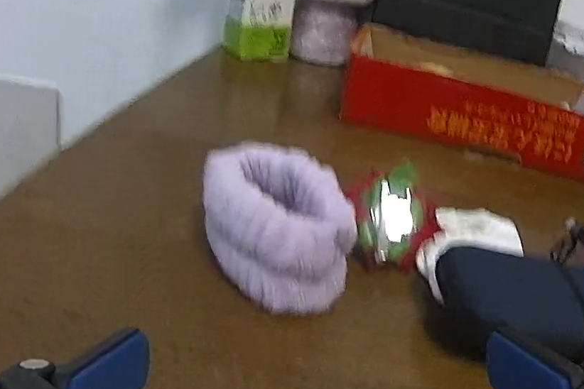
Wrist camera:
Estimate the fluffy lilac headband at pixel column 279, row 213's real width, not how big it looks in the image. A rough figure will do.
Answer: About 8cm, judging by the image.
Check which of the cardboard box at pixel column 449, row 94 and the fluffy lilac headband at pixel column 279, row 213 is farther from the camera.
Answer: The farther one is the cardboard box.
